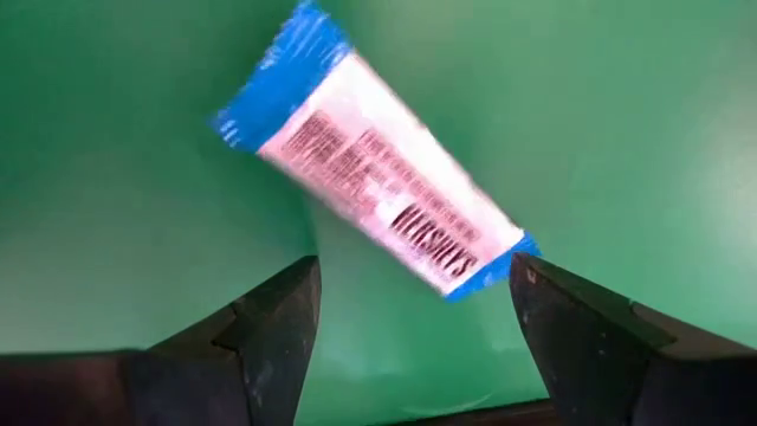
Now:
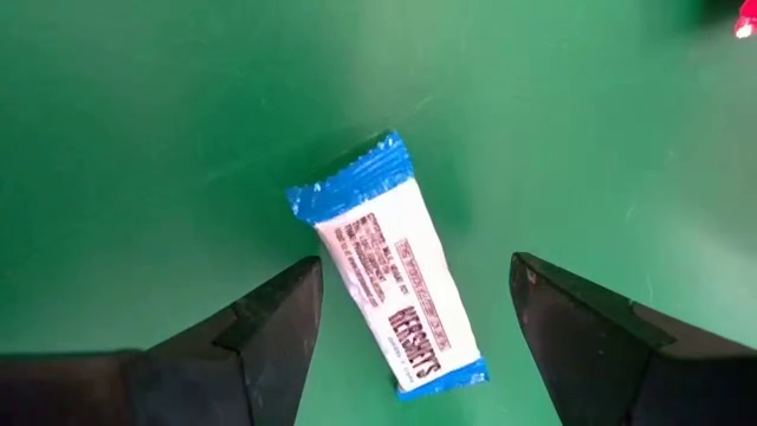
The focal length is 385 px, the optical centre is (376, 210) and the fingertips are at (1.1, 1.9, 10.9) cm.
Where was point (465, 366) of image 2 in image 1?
[508, 250]
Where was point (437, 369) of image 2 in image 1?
[474, 263]
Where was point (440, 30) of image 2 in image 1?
out of view
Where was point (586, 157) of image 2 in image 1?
out of view
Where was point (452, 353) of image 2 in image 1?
[485, 240]
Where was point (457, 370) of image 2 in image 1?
[500, 257]
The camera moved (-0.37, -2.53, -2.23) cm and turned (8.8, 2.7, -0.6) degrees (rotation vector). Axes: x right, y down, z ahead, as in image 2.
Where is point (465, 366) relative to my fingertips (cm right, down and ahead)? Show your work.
Same point in image 1: (508, 250)
Lens distortion: small
With the camera's turn undone = (508, 250) rotated by (-8.8, -2.7, 0.6) degrees = (491, 311)
Shift in y = 311 − 366 = -55 px
Pixels from centre = 311 − 210 = 101 px
Depth = (focal length × move down − pixels from centre × move ahead) / shift = (385 × (-2.53) − 101 × (-2.23)) / (-55) = (-974.05 − (-225.23)) / (-55) = -748.82 / (-55) = 13.6 cm
Right of the camera = (x − centre x) × depth / focal length = (465 − 376) × 13.6 / 385 = 3.1 cm
Down from the camera = (y − centre y) × depth / focal length = (366 − 210) × 13.6 / 385 = 5.5 cm
From the fingertips = (right, down, depth) − fingertips = (3.1, 5.5, 13.6) − (1.1, 1.9, 10.9) = (2.0, 3.6, 2.7) cm
Between the fingers? no
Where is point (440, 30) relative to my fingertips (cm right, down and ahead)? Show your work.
Same point in image 1: out of view, so can't triangulate
Depth ≈ 9.4 cm
Right of the camera = (x − centre x) × depth / focal length = (440 − 376) × 9.4 / 385 = 1.6 cm
Down from the camera = (y − centre y) × depth / focal length = (30 − 210) × 9.4 / 385 = -4.4 cm
From the fingertips = (right, down, depth) − fingertips = (1.6, -4.4, 9.4) − (1.1, 1.9, 10.9) = (0.5, -6.3, -1.5) cm
Between the fingers? no
